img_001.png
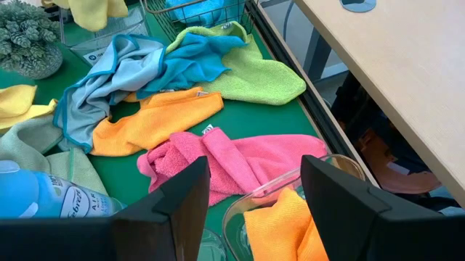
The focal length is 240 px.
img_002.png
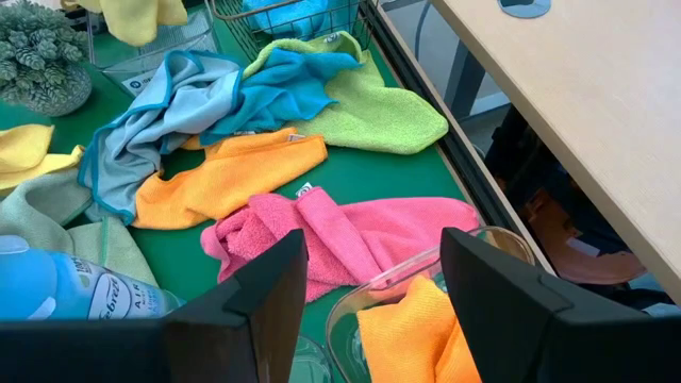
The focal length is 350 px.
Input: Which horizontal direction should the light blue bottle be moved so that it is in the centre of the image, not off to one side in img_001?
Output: right
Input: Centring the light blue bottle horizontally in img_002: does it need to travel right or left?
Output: right
